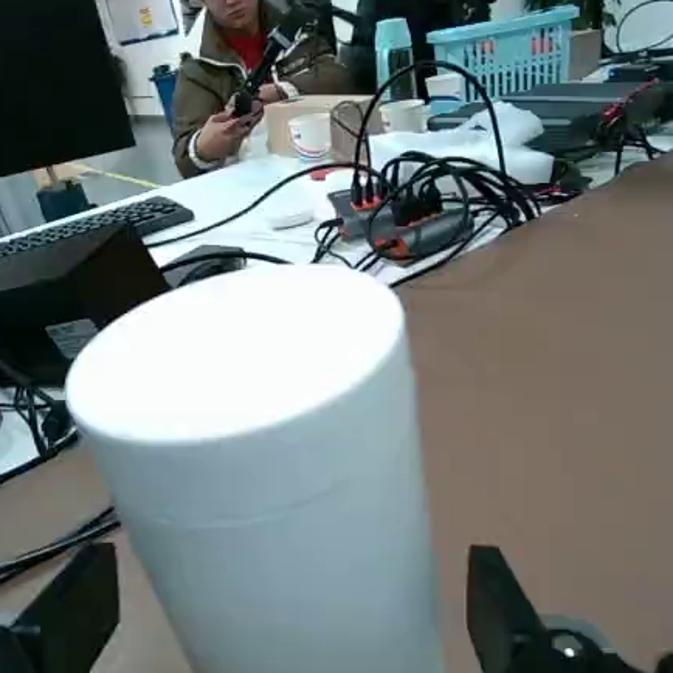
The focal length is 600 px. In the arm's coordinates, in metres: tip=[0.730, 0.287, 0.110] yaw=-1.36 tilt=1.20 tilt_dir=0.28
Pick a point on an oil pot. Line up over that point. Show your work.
Oil pot: at (255, 490)
Going straight down, the gripper lands at: (296, 554)
Error right in the picture ≈ 0.011 m (as if seen from straight overhead; perspective puts the point's pixel left of the landing spot)
Error up in the picture ≈ -0.045 m (as if seen from straight overhead; perspective puts the point's pixel above the landing spot)
Picture right, in the arm's axes = (cos(yaw), sin(yaw)) = (cos(-1.36), sin(-1.36)) = (0.209, -0.978)
Picture up, in the arm's axes = (-sin(yaw), cos(yaw)) = (0.978, 0.209)
Move = error right × picture right + error up × picture up = 0.011 × (0.209, -0.978) + (-0.045) × (0.978, 0.209) = (-0.042, -0.020) m
New position = tip + move = (0.730, 0.287) + (-0.042, -0.020) = (0.688, 0.267) m
Distance to move = √((-0.042)² + (-0.020)²) = 0.047 m
Lined up before the move (within 0.02 m)? 0.047 ≥ 0.02, so no
